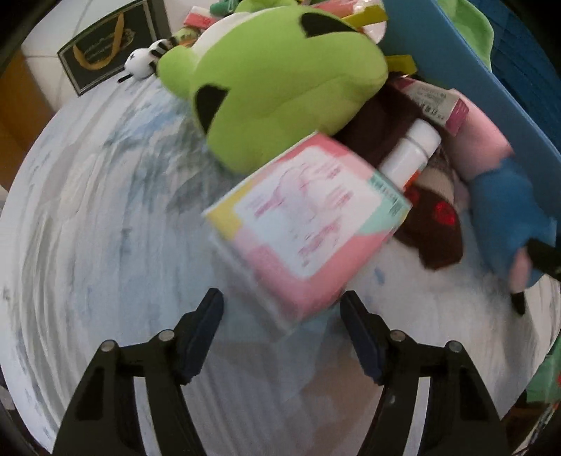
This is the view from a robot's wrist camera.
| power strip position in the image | Not in the image |
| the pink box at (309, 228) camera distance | 0.08 metres |
